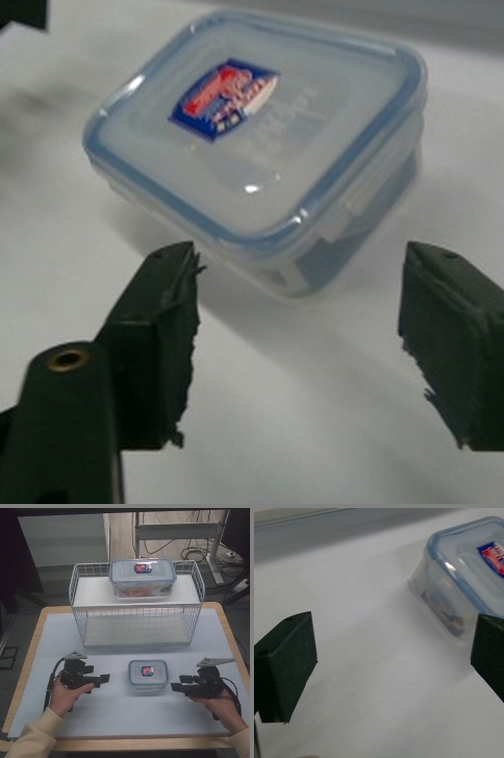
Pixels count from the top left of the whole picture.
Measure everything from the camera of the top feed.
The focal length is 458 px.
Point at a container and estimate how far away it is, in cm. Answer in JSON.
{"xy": [259, 143], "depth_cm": 15.0}
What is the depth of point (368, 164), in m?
0.135
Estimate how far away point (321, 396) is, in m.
0.154
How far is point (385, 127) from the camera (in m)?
0.137
